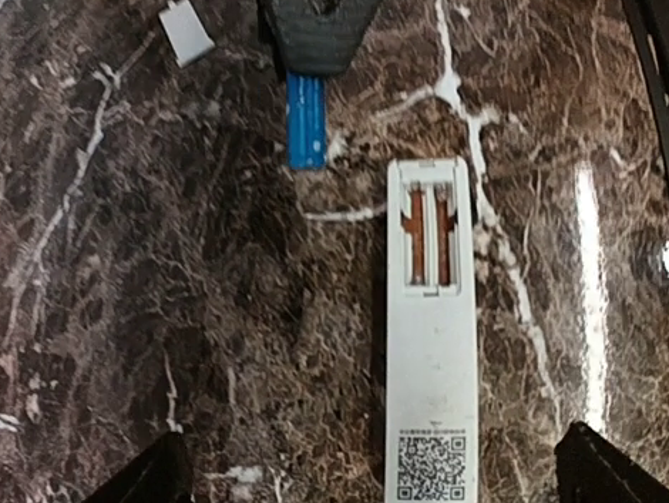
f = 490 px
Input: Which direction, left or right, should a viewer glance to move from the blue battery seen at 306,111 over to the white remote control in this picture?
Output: right
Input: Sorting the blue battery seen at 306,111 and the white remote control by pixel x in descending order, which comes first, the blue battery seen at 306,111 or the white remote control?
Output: the white remote control
